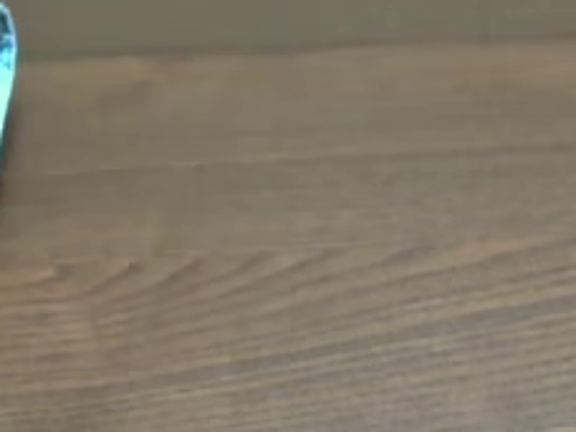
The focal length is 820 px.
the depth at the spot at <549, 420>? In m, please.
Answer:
about 0.320 m
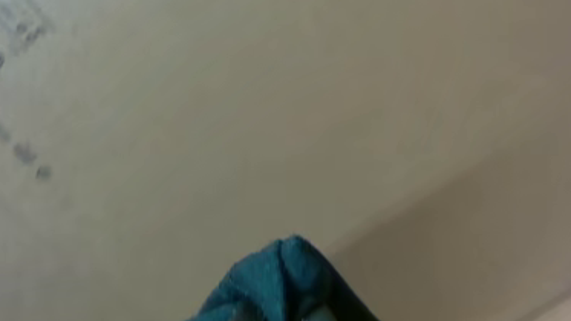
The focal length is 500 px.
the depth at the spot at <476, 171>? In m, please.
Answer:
about 0.553 m
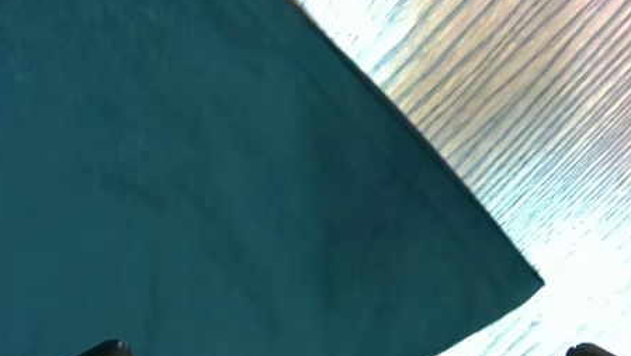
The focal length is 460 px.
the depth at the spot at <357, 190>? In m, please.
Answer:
about 0.247 m
